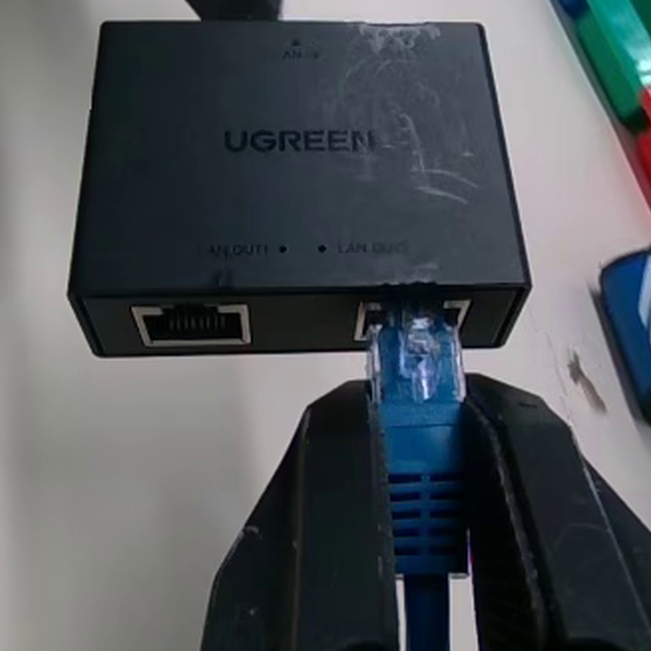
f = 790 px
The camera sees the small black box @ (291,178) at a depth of 11 centimeters.
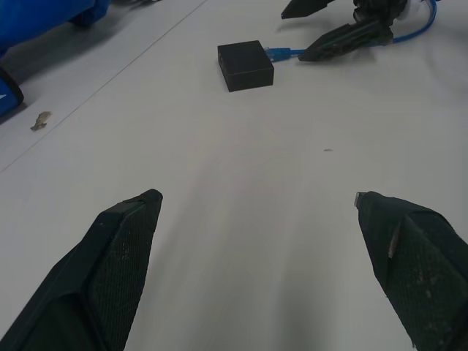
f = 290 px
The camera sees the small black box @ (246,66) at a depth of 26 centimeters.
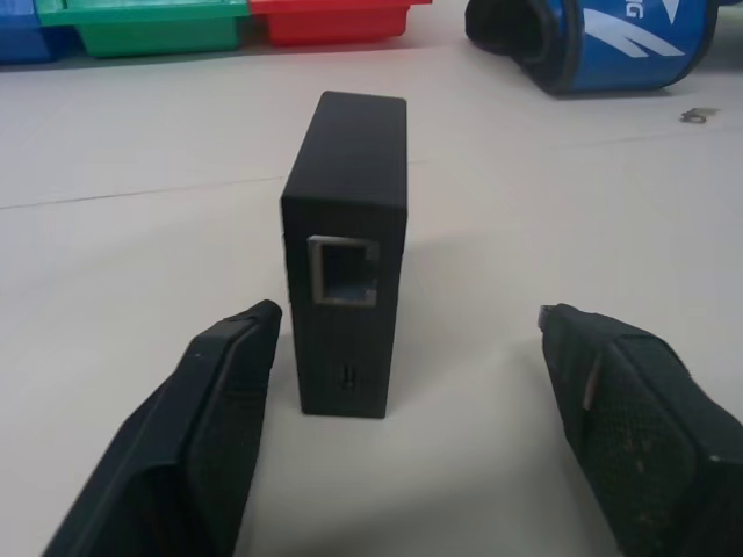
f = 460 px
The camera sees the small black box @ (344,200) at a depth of 7 centimeters.
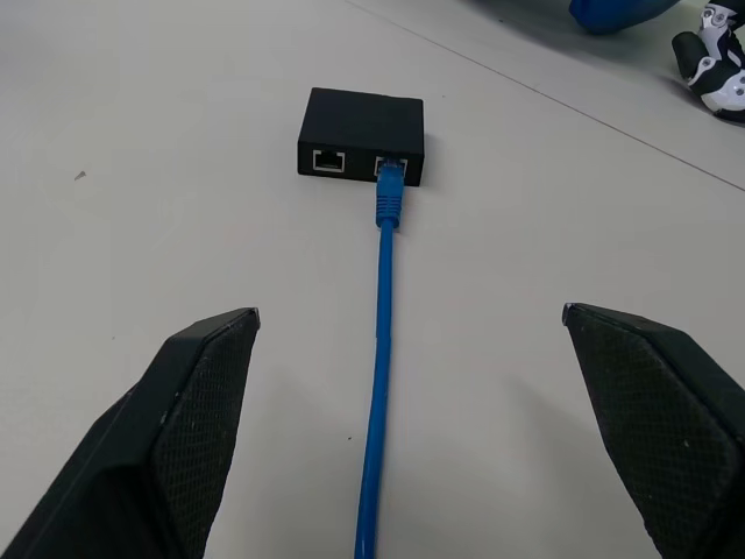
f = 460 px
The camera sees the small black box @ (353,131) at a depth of 20 centimeters.
